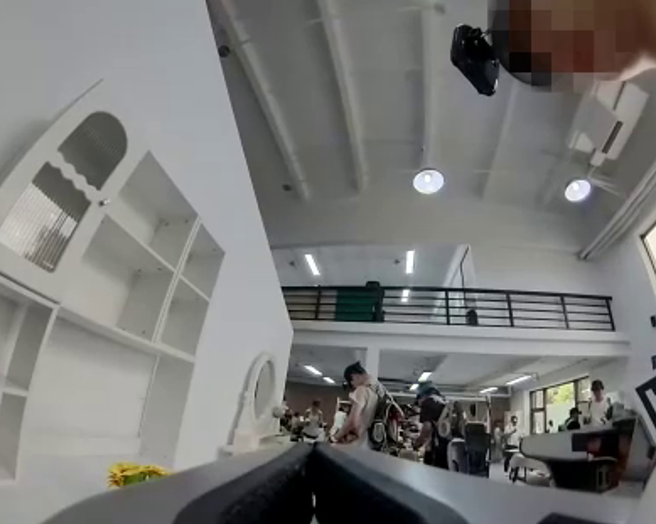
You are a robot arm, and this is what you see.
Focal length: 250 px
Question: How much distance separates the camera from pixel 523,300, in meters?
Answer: about 4.511 meters

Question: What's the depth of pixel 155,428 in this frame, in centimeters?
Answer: about 87.0 centimeters

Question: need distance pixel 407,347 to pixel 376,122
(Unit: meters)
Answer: about 4.454 meters

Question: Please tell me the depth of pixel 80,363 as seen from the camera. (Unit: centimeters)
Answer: about 67.4 centimeters

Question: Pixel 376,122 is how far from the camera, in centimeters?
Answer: about 507.4 centimeters

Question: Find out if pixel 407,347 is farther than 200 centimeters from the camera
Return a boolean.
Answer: true

